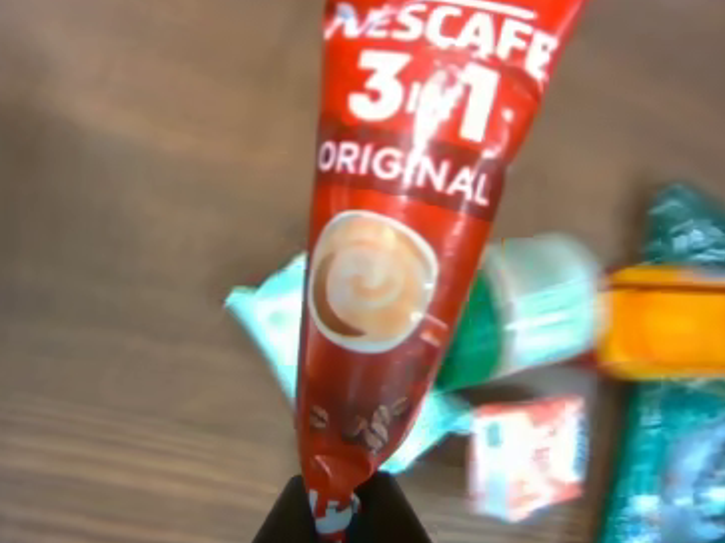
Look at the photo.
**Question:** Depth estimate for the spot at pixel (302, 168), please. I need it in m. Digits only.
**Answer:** 0.326

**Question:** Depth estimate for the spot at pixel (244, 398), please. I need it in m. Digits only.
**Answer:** 0.307

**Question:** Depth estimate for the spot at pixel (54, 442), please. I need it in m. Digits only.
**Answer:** 0.273

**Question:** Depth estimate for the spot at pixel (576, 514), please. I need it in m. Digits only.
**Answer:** 0.380

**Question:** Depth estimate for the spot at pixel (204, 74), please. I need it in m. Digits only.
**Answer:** 0.309

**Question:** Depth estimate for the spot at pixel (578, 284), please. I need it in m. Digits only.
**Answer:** 0.307

